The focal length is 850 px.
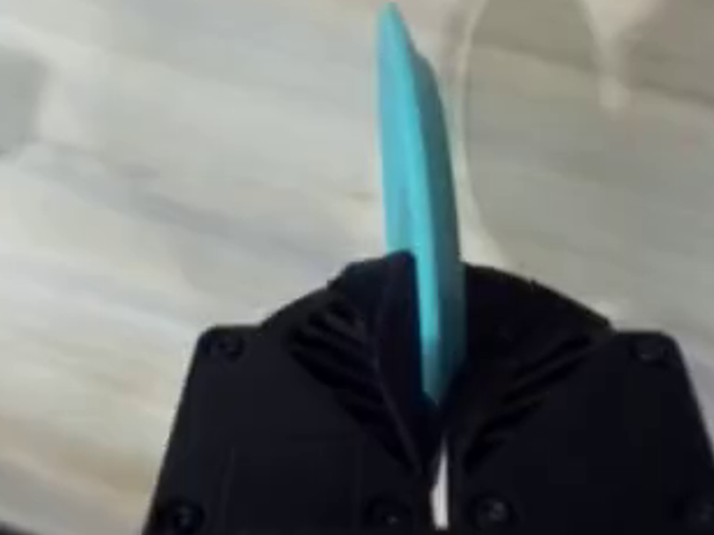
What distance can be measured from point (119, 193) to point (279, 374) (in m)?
0.262

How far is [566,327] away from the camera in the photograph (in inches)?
6.04

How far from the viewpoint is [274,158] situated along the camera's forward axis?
0.360 metres

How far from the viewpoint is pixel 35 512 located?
0.473 metres

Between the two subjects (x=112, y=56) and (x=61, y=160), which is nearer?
(x=112, y=56)

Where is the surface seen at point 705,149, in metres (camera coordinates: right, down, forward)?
(0.132, -0.045, 0.310)

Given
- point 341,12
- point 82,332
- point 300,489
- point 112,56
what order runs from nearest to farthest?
point 300,489, point 341,12, point 112,56, point 82,332

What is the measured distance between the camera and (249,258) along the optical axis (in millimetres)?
381

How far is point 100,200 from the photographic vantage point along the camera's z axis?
0.390 m

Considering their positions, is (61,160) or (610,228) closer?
(610,228)

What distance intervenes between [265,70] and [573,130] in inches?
4.98

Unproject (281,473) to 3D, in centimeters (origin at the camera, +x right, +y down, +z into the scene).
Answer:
(-1.1, 3.0, 12.8)

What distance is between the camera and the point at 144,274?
39.9 cm

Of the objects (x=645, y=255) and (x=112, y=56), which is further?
(x=112, y=56)

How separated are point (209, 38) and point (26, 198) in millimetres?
122

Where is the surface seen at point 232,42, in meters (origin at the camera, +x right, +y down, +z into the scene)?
(-0.050, -0.092, 0.346)

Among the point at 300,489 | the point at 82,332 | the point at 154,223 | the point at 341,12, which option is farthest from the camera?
the point at 82,332

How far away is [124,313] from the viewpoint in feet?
1.346

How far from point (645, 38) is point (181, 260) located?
221mm

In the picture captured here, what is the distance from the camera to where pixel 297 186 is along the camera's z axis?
362mm

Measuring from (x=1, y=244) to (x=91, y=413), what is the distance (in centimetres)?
9.4

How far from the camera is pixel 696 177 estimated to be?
1.033 feet

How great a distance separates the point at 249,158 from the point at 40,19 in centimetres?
10.5
